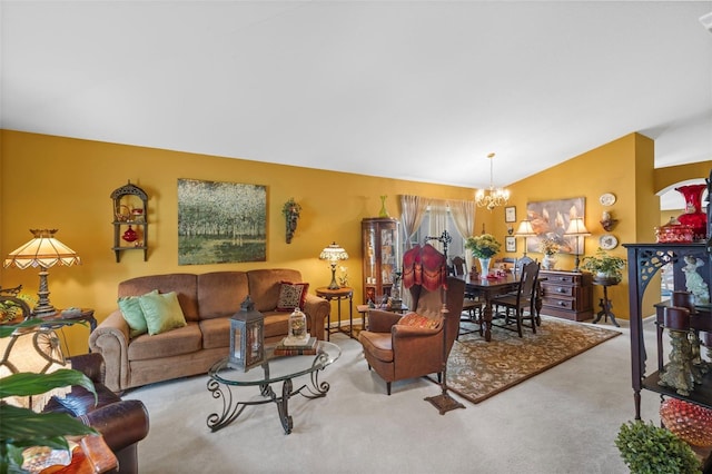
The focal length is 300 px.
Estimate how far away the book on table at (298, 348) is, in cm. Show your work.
Opposite edges: (274, 348), (317, 347)
Real span: about 36.2 cm
Span in the image = sqrt((317 - 274)^2 + (348 - 347)^2) = 43 px
Depth = focal length * real span / span in the image = 300 * 36.2 / 43 = 252.6 cm
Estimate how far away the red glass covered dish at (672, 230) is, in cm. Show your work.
Opposite edges: (654, 233), (693, 233)
Real span: about 21.1 cm
Span in the image = 693 - 654 = 39 px
Depth = focal length * real span / span in the image = 300 * 21.1 / 39 = 162.3 cm
